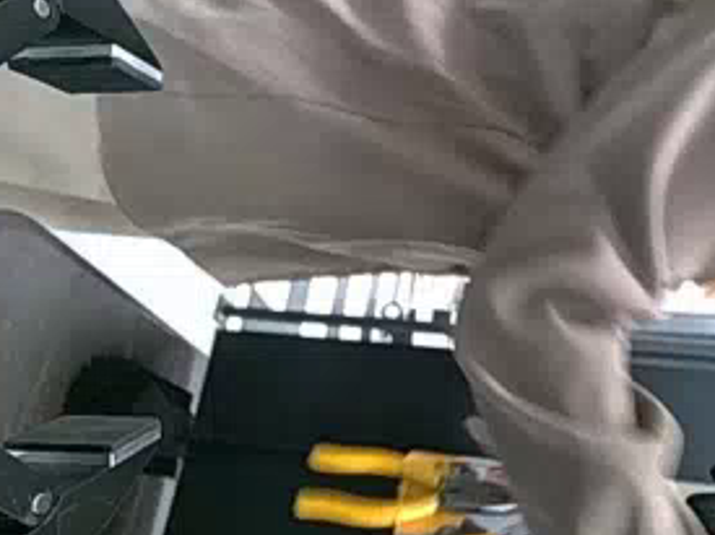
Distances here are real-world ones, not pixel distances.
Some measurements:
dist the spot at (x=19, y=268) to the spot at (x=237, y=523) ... 290 mm
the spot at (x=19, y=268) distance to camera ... 375 mm
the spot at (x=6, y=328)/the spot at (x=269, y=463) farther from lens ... The spot at (x=269, y=463)
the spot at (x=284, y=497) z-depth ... 519 mm
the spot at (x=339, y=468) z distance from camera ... 489 mm
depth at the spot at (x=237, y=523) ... 518 mm
